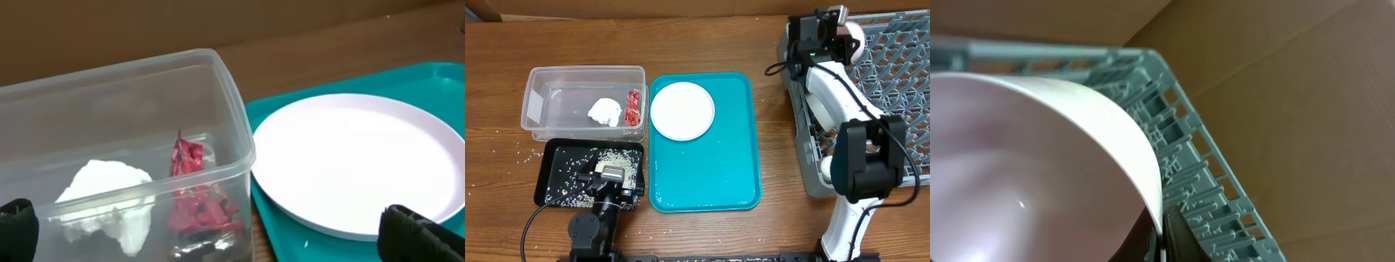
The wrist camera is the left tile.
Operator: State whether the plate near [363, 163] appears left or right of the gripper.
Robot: Right.
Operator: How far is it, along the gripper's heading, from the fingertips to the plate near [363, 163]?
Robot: Approximately 19.4 cm.
